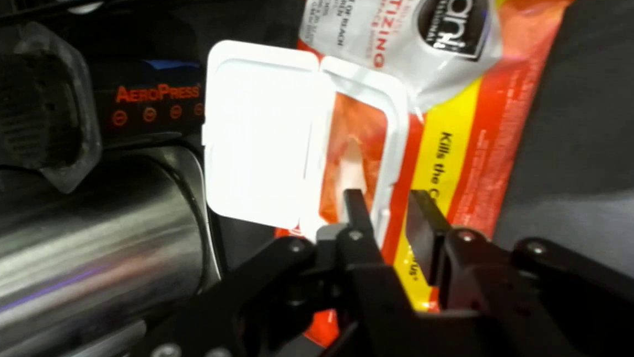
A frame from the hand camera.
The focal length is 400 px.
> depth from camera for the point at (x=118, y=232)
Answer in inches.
12.1
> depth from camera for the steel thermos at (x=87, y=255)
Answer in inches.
11.4
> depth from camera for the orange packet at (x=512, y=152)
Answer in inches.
7.9
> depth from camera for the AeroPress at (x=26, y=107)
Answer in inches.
9.1
